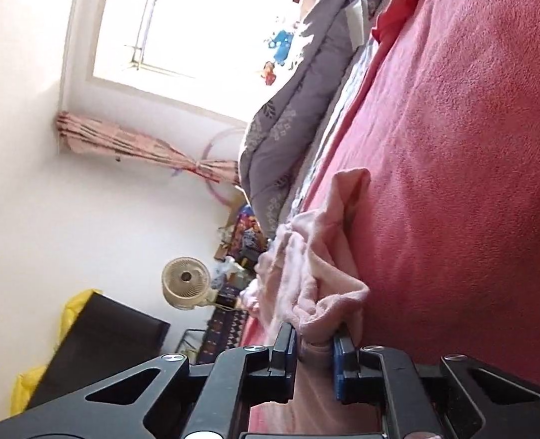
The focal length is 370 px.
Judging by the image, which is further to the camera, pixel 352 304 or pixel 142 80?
pixel 142 80

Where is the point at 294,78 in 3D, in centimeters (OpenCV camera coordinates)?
(6.7, -42.6, 108.1)

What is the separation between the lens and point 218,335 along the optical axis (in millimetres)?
1804

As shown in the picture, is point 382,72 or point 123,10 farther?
point 123,10

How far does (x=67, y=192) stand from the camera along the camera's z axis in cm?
268.8

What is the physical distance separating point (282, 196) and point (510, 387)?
127.2cm

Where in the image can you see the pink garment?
(318, 279)

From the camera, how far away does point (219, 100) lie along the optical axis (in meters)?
3.00

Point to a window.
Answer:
[208,4]

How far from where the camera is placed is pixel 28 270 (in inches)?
79.81

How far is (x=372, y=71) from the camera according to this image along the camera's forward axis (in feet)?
1.57

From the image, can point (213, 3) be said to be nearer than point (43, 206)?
No

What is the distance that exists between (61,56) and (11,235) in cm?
145.6

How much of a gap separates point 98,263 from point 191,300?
869 millimetres

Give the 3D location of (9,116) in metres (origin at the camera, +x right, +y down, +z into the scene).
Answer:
(-1.915, -0.764, 2.169)

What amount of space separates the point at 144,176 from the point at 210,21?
148.8 centimetres

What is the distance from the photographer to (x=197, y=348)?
2009 millimetres

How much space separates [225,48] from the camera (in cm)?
314.5

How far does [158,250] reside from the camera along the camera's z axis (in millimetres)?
2534

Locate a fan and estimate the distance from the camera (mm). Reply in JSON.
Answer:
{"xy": [185, 282], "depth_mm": 1826}
